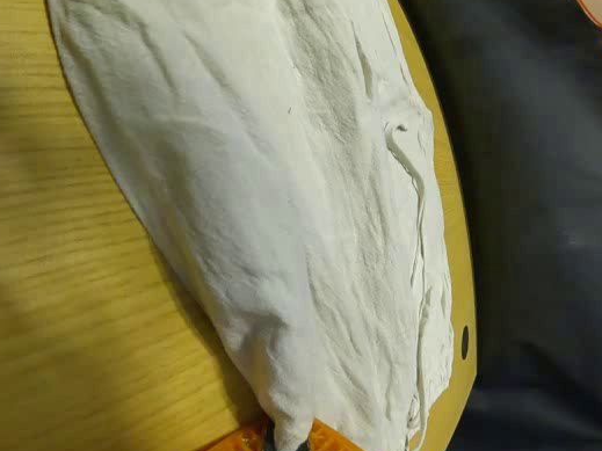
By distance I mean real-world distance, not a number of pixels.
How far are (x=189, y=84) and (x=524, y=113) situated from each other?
2.230ft

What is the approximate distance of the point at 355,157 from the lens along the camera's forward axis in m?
0.187

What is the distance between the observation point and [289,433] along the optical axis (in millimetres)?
108

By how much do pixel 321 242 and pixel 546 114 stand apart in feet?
2.130

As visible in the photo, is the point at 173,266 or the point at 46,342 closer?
the point at 46,342

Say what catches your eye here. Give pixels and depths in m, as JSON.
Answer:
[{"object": "trousers", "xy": [255, 126], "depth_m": 0.123}]

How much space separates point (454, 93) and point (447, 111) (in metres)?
0.045

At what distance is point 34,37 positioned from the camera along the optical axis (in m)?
0.072

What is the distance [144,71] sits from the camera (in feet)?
0.302

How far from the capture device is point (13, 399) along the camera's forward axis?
0.058 meters

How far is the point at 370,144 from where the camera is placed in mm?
189

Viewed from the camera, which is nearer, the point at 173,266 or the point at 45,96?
the point at 45,96

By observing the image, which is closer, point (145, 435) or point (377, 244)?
point (145, 435)

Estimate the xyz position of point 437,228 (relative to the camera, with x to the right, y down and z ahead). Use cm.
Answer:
(13.5, 0.2, 35.1)

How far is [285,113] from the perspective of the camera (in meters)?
0.158

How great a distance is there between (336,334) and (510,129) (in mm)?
628

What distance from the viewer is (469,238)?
648 millimetres

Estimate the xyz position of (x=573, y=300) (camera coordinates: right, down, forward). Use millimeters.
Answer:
(496, 136, 529)
